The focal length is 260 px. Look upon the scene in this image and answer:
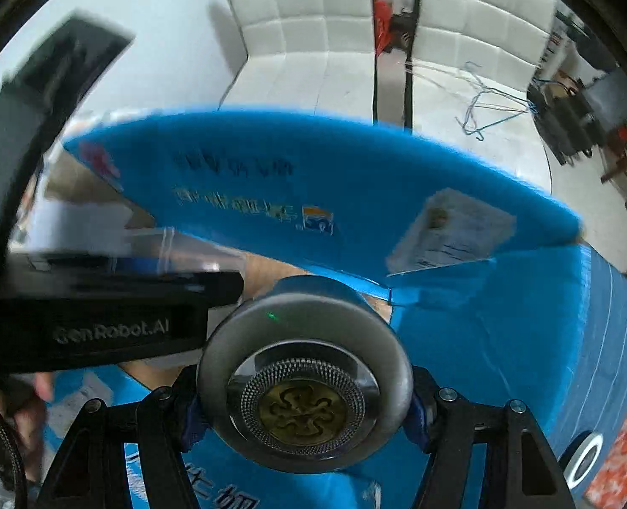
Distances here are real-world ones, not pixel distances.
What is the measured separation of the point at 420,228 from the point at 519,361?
7.4cm

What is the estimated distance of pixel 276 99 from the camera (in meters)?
0.58

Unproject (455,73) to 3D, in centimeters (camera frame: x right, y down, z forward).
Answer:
(40.2, -52.3, 52.7)

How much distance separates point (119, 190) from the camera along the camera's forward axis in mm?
151

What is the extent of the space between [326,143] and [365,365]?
68mm

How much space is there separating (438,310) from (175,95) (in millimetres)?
878

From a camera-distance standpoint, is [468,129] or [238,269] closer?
[238,269]

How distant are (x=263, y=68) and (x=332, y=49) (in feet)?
0.68

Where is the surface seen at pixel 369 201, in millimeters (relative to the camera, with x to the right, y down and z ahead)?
(21, -20, 96)

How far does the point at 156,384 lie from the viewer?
0.547ft

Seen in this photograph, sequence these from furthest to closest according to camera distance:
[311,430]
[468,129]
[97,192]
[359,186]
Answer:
[468,129], [97,192], [359,186], [311,430]

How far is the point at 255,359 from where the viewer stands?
66 mm

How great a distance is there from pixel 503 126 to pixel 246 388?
0.76 metres

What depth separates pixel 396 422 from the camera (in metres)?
0.07

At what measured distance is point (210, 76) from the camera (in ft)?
2.36

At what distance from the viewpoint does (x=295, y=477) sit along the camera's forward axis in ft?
0.44

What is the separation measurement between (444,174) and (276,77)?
721 millimetres

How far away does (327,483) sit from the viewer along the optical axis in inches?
5.09

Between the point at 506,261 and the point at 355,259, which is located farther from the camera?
the point at 355,259

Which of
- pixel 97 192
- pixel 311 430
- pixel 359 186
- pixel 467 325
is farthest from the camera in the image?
pixel 97 192

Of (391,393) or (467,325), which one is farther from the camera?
(467,325)

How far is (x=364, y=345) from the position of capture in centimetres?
6.9

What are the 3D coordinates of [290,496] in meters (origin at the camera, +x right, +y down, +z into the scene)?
(-0.014, 0.163, 0.120)
